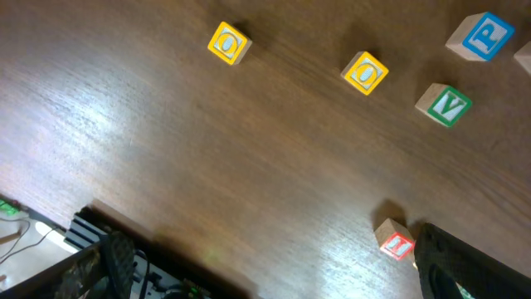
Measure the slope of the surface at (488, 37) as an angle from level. around 0 degrees
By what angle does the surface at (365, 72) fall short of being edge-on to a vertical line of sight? around 89 degrees
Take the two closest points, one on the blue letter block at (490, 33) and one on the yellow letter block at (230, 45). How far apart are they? around 0.191 m
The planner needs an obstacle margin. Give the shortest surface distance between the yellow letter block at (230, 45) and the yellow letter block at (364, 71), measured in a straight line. around 0.093 m
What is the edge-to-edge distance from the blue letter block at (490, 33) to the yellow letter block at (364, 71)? around 0.065 m
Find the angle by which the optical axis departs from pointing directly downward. around 20 degrees
